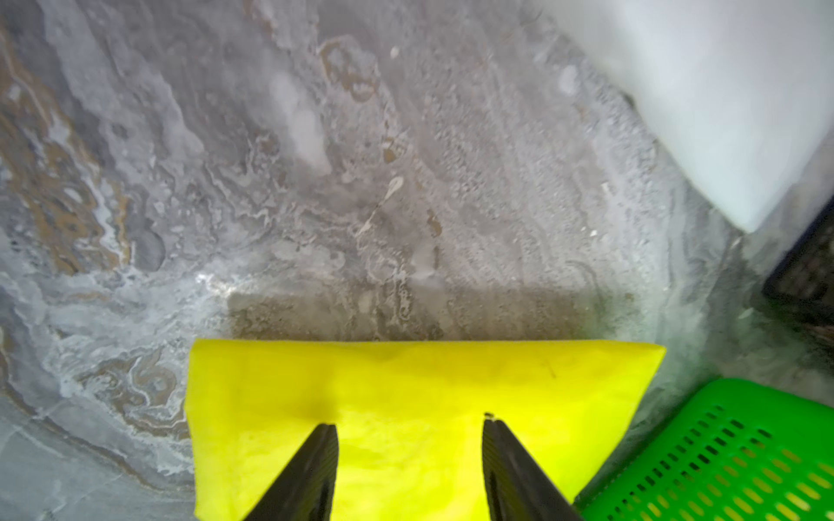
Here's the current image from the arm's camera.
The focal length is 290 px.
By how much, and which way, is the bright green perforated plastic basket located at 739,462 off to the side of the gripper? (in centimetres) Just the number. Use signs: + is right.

20.5

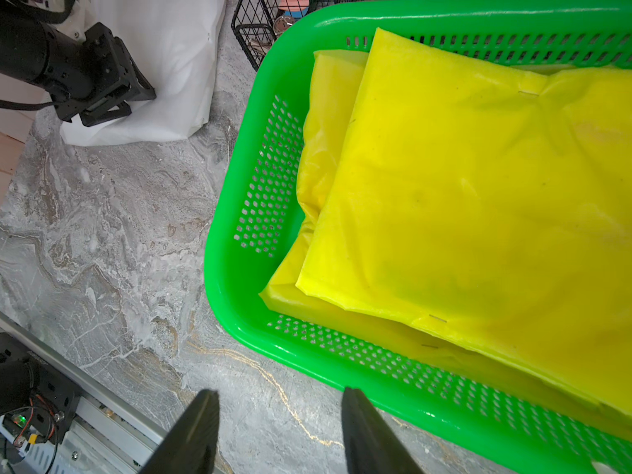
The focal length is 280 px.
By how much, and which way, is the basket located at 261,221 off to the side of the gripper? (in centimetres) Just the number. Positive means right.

-2.6

